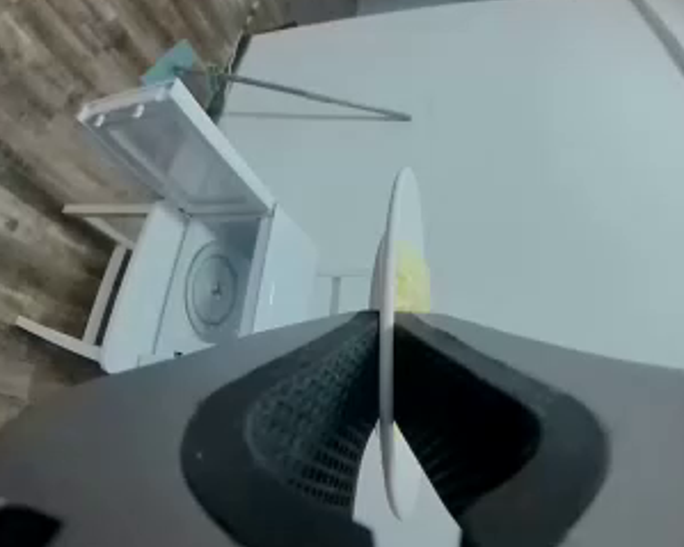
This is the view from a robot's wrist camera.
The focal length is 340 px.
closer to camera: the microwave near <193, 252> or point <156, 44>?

The microwave near <193, 252>

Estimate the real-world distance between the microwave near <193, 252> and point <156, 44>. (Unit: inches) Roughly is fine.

35 inches

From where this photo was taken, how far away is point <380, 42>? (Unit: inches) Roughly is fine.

48 inches

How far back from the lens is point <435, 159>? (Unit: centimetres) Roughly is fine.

101 centimetres

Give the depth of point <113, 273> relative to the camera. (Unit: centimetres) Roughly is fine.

101 centimetres

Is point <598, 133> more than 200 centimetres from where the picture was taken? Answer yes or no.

No

